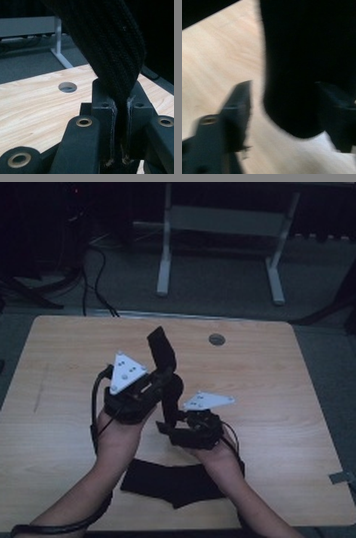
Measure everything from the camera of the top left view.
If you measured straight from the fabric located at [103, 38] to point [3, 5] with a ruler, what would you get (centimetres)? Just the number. 179.1
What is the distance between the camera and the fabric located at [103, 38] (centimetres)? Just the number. 7.8
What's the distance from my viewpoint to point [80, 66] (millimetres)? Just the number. 619
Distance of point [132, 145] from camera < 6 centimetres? no
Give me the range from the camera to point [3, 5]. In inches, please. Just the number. 62.7
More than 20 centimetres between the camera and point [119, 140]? no
